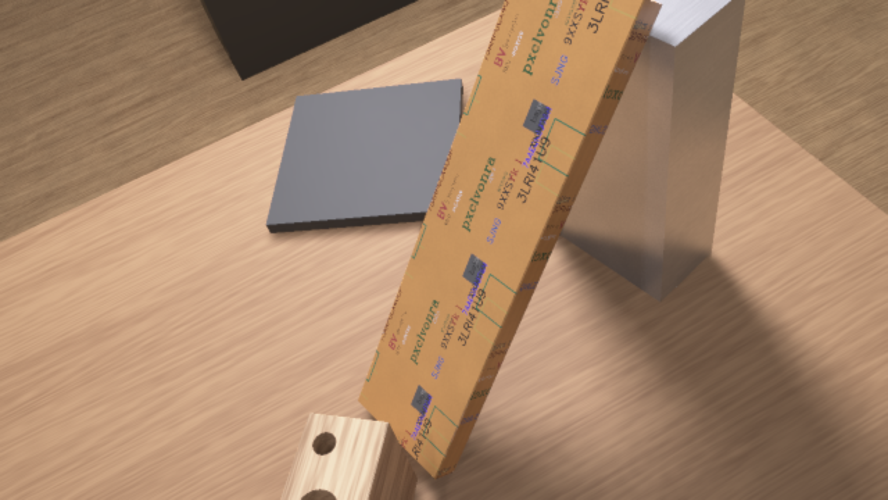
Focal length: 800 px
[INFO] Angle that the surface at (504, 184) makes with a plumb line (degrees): 40°
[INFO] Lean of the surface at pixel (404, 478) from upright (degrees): 0°
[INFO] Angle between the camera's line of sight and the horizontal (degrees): 50°
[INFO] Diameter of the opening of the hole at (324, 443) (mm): 10 mm
